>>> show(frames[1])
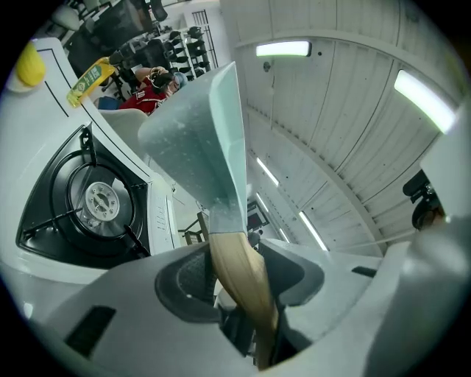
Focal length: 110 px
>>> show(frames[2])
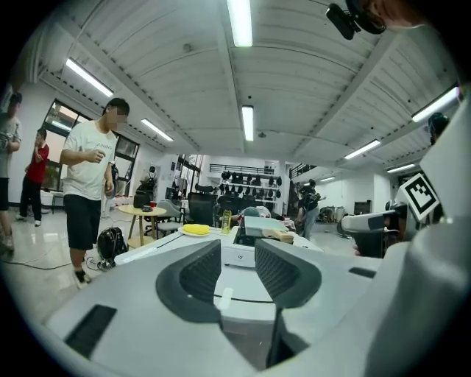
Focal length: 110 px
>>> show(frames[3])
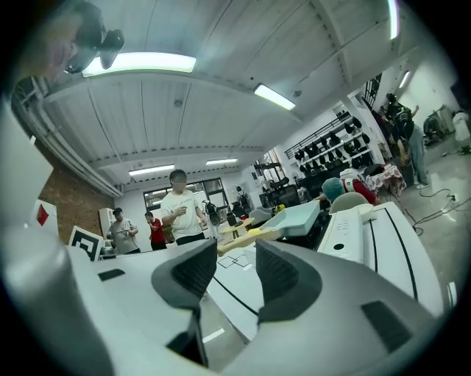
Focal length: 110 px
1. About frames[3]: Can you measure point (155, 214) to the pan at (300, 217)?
roughly 4.74 m
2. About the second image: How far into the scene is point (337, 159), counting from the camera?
Roughly 3.33 m.
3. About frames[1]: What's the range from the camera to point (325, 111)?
Depth: 1.22 m.
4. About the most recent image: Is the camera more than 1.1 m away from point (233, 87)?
Yep
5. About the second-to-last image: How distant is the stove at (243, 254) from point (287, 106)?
I'd say 2.54 m.
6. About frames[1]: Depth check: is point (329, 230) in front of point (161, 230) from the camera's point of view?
Nope
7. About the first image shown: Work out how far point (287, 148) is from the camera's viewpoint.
Roughly 2.56 m.
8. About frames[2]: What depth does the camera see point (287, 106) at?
That's 1.81 m.
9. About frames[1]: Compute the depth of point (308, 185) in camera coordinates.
Maybe 2.45 m.
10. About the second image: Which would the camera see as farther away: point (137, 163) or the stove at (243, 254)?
It would be point (137, 163).
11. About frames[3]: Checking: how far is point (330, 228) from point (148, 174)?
I get 4.36 m.
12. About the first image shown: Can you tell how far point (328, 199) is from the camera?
Depth: 1.98 m.
